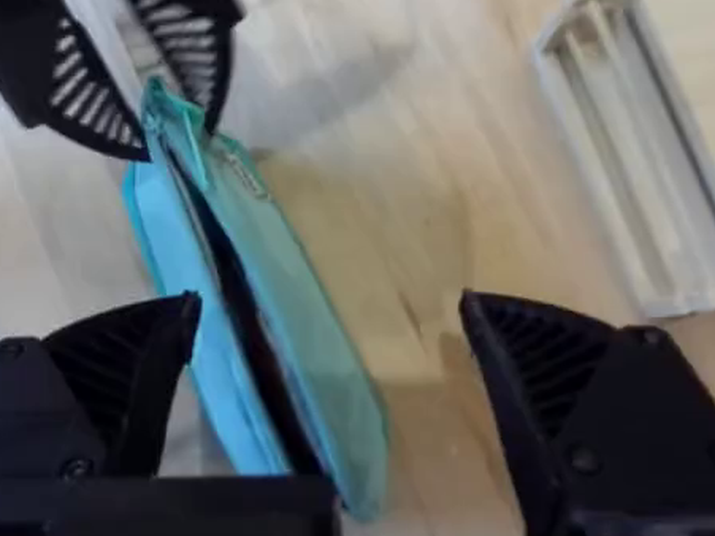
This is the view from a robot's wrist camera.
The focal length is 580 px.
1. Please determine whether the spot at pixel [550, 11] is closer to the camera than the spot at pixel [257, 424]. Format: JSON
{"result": false}
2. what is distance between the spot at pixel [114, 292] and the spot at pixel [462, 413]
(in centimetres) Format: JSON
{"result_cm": 21.5}
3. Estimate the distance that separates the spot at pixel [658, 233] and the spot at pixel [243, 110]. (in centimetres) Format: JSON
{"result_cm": 25.5}
